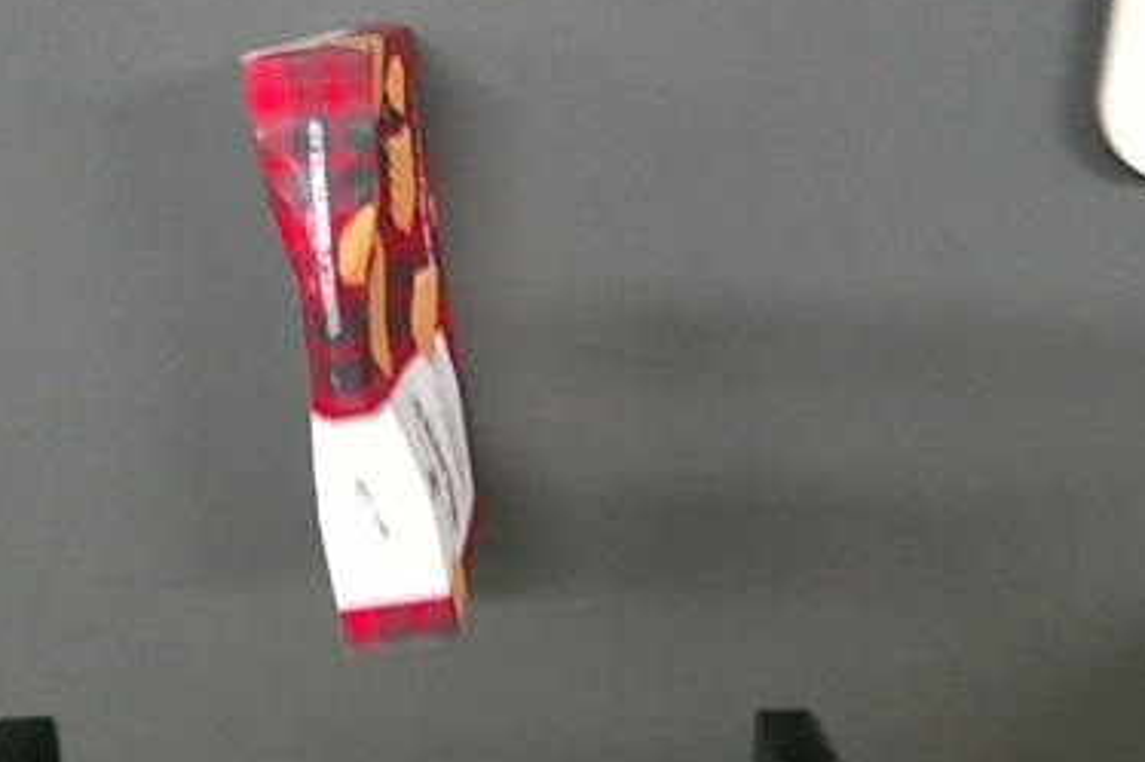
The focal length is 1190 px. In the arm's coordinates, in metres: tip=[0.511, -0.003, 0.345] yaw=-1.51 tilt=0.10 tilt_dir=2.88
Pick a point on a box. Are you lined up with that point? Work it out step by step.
Box: at (375, 332)
Going straight down, the gripper lands at: (477, 256)
Gap right in the picture ≈ -0.034 m
Gap up in the picture ≈ -0.012 m
Picture right, in the arm's axes = (cos(yaw), sin(yaw)) = (cos(-1.51), sin(-1.51)) = (0.061, -0.998)
Picture up, in the arm's axes = (-sin(yaw), cos(yaw)) = (0.998, 0.061)
Move = gap right × picture right + gap up × picture up = -0.034 × (0.061, -0.998) + (-0.012) × (0.998, 0.061) = (-0.014, 0.033) m
Goal = tip + move = (0.511, -0.003) + (-0.014, 0.033) = (0.497, 0.030) m
Distance to move = √((-0.014)² + 0.033²) = 0.036 m
Lined up (within 0.02 m)? 0.036 ≥ 0.02, so no
